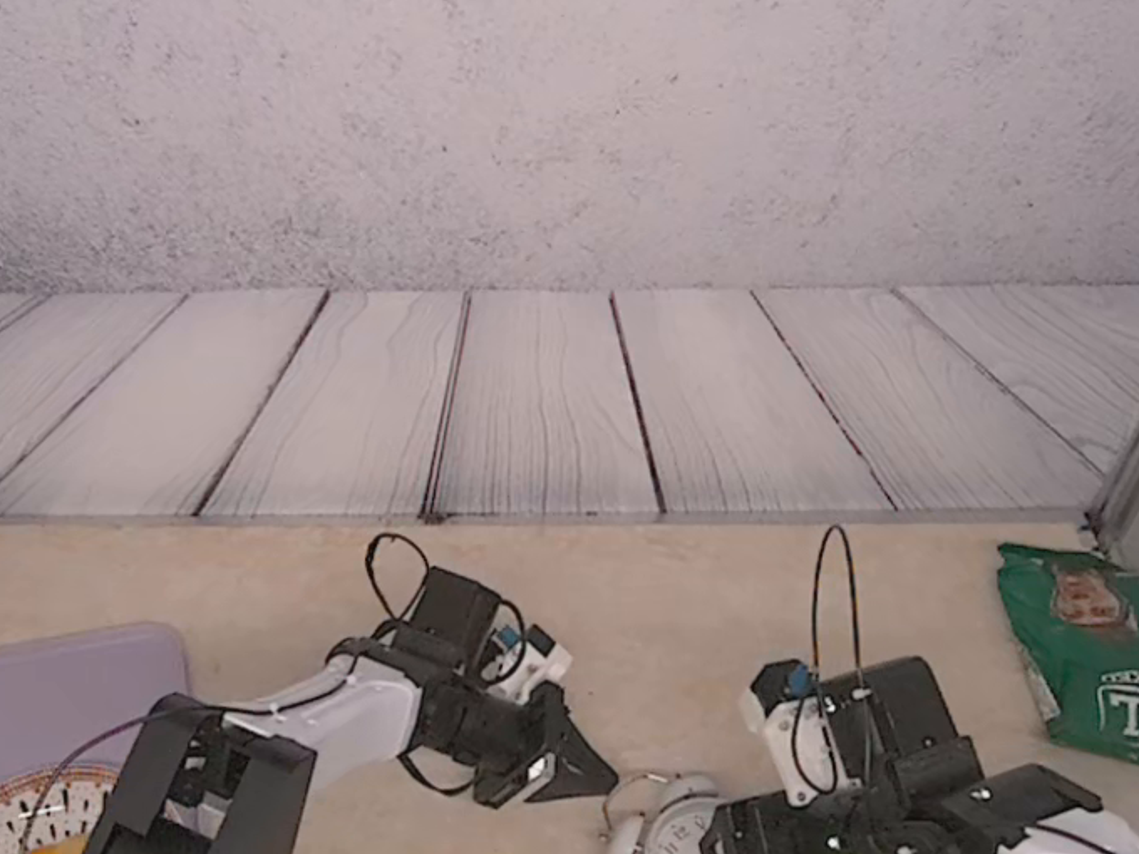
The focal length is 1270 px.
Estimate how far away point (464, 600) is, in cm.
91.1
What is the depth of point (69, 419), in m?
1.19
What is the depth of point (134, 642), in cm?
113.5
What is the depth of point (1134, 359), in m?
1.13
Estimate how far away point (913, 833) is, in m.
0.65
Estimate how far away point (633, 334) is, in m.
1.11
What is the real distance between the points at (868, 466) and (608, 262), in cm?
35.8
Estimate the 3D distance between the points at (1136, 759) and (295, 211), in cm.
81.7
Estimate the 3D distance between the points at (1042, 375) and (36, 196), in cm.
88.8
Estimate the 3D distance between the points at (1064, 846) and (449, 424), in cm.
72.5
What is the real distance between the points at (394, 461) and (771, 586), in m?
0.38
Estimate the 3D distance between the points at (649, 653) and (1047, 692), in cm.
33.7
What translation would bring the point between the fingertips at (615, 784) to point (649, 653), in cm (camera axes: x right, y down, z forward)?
4.6, -10.0, 12.0
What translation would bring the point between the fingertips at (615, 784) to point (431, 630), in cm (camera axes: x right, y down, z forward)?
-14.5, -12.3, -9.0
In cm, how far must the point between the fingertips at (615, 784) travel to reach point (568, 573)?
26.2
